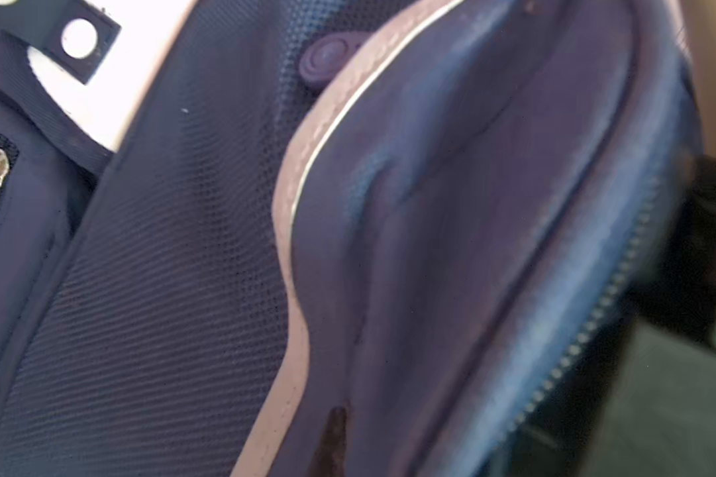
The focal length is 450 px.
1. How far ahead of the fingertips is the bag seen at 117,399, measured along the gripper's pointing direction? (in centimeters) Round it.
About 4 centimetres.
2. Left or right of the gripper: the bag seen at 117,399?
Left.
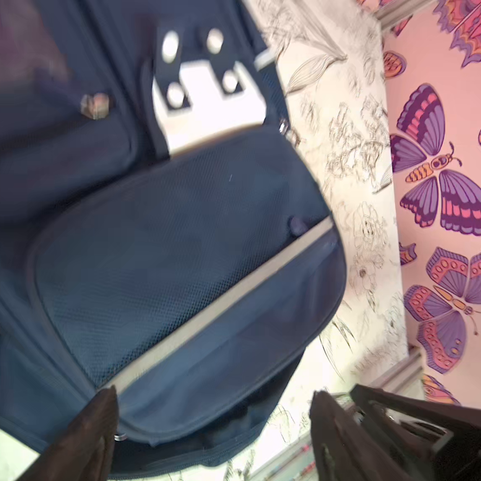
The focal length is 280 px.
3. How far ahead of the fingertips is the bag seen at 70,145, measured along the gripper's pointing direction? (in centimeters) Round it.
About 13 centimetres.
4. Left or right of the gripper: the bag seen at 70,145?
Left.
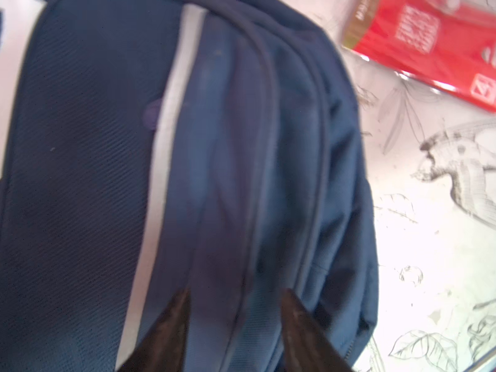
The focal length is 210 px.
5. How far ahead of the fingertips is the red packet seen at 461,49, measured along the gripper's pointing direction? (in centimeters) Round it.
About 16 centimetres.
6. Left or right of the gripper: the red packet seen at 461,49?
Right.
